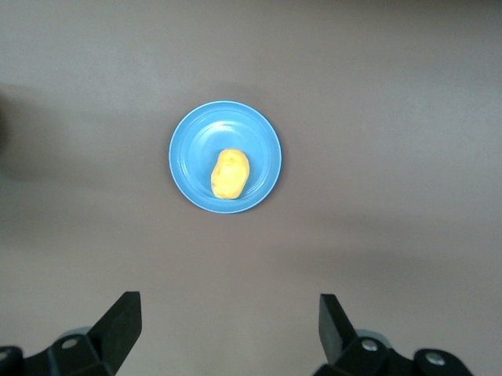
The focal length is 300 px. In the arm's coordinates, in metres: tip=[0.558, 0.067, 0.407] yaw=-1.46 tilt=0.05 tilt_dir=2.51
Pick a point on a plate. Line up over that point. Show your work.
Plate: pixel (188, 140)
Going straight down, the gripper lands at: (251, 190)
Offset right in the image ≈ -0.111 m
Offset up in the image ≈ 0.090 m
Image right, in the arm's axes = (cos(yaw), sin(yaw)) = (cos(-1.46), sin(-1.46)) = (0.111, -0.994)
Image up, in the arm's axes = (-sin(yaw), cos(yaw)) = (0.994, 0.111)
Move = offset right × image right + offset up × image up = -0.111 × (0.111, -0.994) + 0.090 × (0.994, 0.111) = (0.077, 0.120) m
Target = tip + move = (0.558, 0.067) + (0.077, 0.120) = (0.635, 0.187) m
Length of the move = √(0.077² + 0.120²) = 0.143 m
Lined up before moving (within 0.02 m)? 0.143 ≥ 0.02, so no
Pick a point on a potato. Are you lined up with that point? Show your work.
Potato: pixel (230, 173)
Going straight down, the gripper lands at: (251, 190)
Offset right in the image ≈ -0.033 m
Offset up in the image ≈ 0.034 m
Image right, in the arm's axes = (cos(yaw), sin(yaw)) = (cos(-1.46), sin(-1.46)) = (0.111, -0.994)
Image up, in the arm's axes = (-sin(yaw), cos(yaw)) = (0.994, 0.111)
Move = offset right × image right + offset up × image up = -0.033 × (0.111, -0.994) + 0.034 × (0.994, 0.111) = (0.030, 0.037) m
Target = tip + move = (0.558, 0.067) + (0.030, 0.037) = (0.588, 0.104) m
Length of the move = √(0.030² + 0.037²) = 0.048 m
Lined up (within 0.02 m)? 0.048 ≥ 0.02, so no
